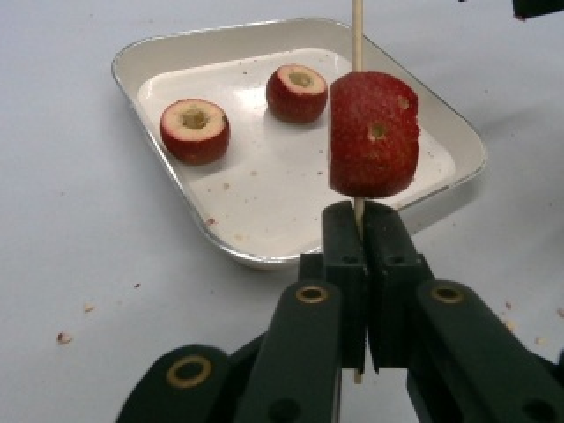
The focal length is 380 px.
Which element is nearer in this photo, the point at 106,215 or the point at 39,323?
the point at 39,323

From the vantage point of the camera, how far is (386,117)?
0.267 ft

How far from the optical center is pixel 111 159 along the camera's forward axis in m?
0.175

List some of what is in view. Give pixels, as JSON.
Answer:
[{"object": "thin wooden skewer", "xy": [355, 34]}]

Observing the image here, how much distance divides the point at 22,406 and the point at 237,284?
7.0cm

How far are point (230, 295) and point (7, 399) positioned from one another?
0.068m

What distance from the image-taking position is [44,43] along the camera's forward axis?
221mm

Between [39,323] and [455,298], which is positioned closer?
[455,298]

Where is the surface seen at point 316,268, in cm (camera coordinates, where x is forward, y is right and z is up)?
(8.3, 0.8, -1.3)

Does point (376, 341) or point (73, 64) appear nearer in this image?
point (376, 341)

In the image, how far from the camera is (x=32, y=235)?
148 millimetres

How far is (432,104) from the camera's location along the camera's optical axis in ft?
0.684

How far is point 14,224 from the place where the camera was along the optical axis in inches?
5.91

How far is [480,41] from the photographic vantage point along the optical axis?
0.304 meters

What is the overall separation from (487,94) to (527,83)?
0.048m

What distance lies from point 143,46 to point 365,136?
16.3 centimetres

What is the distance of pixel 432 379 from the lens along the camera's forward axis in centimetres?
6.4

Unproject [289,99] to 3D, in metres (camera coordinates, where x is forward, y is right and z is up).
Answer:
(0.186, 0.004, 0.054)
